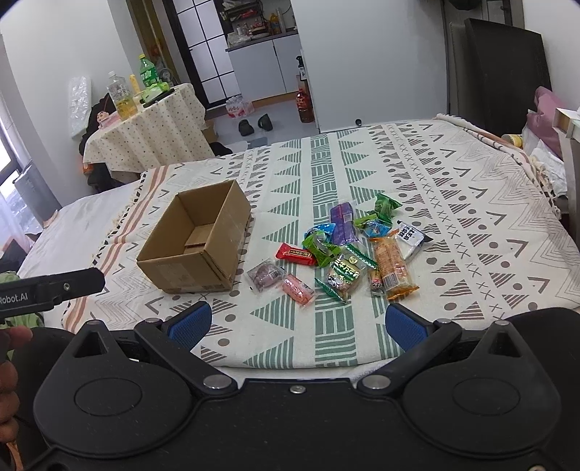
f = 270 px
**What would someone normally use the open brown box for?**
It is normally used for holding or packing things.

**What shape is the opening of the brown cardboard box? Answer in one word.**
Rectangular

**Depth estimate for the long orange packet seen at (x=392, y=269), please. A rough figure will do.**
About 14 in

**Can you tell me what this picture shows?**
An open cardboard box and a group of colorful packets sit on a table with a patterned cloth, with black gripper parts in the foreground and a room behind.

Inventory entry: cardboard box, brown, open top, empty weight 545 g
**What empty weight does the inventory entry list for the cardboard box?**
545 g

